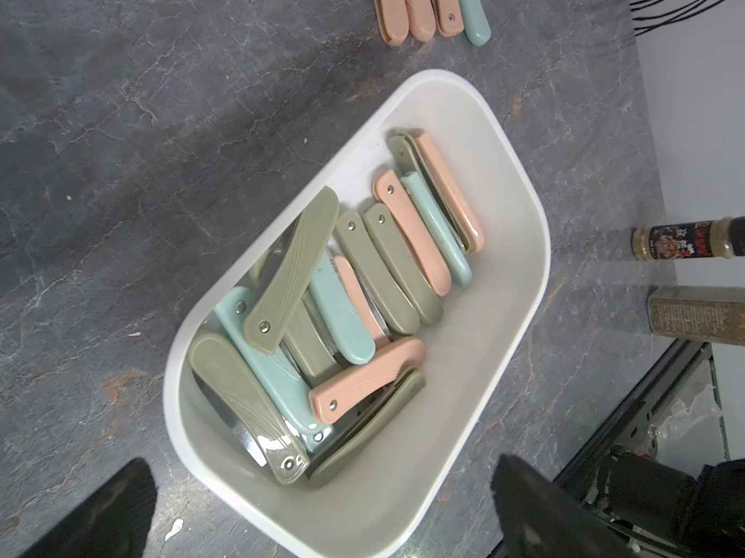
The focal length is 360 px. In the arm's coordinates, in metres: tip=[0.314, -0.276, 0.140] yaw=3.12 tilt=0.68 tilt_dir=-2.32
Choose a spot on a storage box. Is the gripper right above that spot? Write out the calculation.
Storage box: pixel (509, 288)
Going straight down, the gripper lands at: (223, 375)
Error right in the picture: about 0.204 m
Error up in the picture: about 0.040 m
Picture right, in the arm's axes = (cos(yaw), sin(yaw)) = (cos(3.12), sin(3.12)) = (-1.000, 0.022)
Picture up, in the arm's axes = (-sin(yaw), cos(yaw)) = (-0.022, -1.000)
Move = error right * picture right + error up * picture up = 0.204 * (-1.000, 0.022) + 0.040 * (-0.022, -1.000) = (-0.205, -0.036) m
Target = tip + move = (0.314, -0.276) + (-0.205, -0.036) = (0.109, -0.312) m
Length of the move = sqrt((-0.205)^2 + (-0.036)^2) = 0.208 m
Lined up (within 0.02 m)? 0.208 >= 0.02, so no
